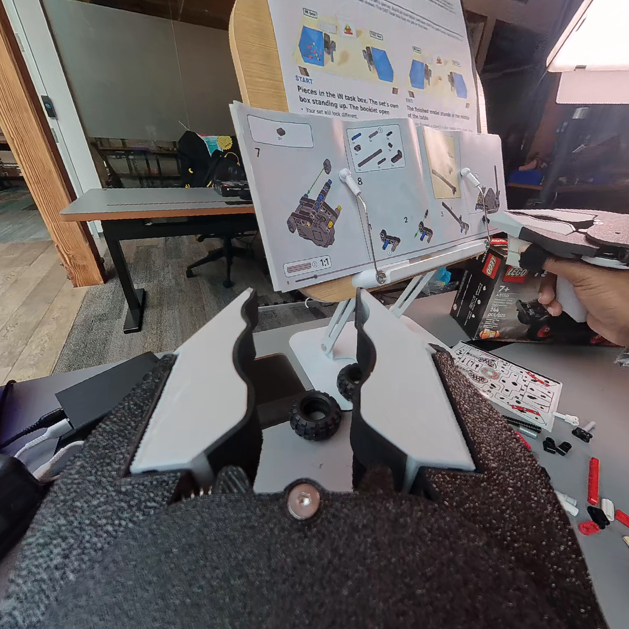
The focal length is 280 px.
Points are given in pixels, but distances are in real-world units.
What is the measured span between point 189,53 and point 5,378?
131.96 inches

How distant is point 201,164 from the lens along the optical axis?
2116 millimetres

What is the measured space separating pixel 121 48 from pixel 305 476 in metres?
3.939

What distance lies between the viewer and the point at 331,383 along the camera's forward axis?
0.355 m

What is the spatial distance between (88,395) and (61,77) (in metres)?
3.545

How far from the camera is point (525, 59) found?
3.761m

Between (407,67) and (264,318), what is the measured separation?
1.558 m

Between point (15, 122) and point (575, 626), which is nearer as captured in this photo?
point (575, 626)

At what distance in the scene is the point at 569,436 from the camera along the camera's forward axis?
30.5 cm

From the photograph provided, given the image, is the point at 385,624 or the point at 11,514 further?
the point at 11,514

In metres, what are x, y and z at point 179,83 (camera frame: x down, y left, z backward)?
(-2.365, 1.399, -2.948)

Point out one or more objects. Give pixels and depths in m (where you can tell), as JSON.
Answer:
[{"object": "sticker sheet", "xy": [503, 381], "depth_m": 0.374}, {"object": "instruction booklet", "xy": [340, 201], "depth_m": 0.234}, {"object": "black tyre", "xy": [315, 416]}, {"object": "black set box", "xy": [492, 302], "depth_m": 0.416}]

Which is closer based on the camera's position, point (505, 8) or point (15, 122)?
point (15, 122)

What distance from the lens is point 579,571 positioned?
4.6 cm

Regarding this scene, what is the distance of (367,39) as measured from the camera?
0.254m

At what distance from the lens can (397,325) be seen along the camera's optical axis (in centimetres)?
10.7

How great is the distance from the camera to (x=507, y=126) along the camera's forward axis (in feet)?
10.515

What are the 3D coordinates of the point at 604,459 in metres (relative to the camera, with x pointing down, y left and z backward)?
(0.149, -0.294, -0.283)
